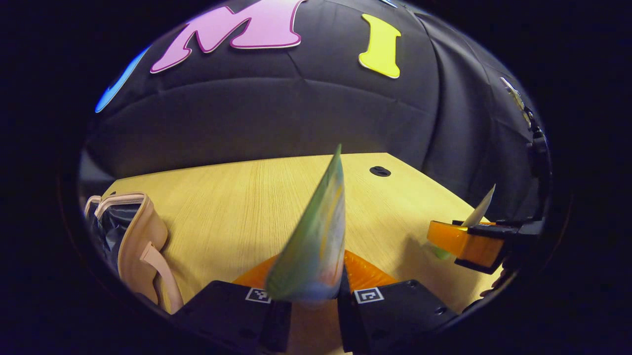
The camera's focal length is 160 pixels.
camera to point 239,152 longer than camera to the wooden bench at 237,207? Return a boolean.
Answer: True
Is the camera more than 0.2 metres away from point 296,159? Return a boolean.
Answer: True
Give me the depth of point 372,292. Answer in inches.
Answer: 2.4 inches.
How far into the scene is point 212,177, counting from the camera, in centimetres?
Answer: 30.6 centimetres.
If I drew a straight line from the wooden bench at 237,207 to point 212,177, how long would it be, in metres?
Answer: 0.139 metres.
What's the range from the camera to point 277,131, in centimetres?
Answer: 34.7 centimetres.
